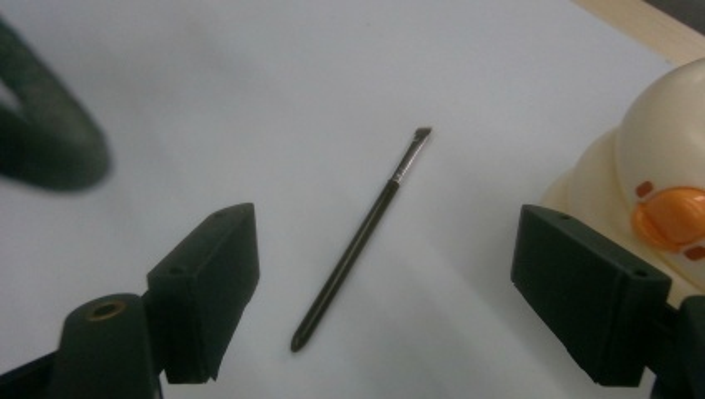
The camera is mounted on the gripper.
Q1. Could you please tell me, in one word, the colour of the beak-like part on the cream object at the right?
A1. Orange

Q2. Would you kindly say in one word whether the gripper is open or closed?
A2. Open

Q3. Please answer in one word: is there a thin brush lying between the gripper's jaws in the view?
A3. Yes

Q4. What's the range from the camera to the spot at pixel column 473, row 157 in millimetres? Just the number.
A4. 225

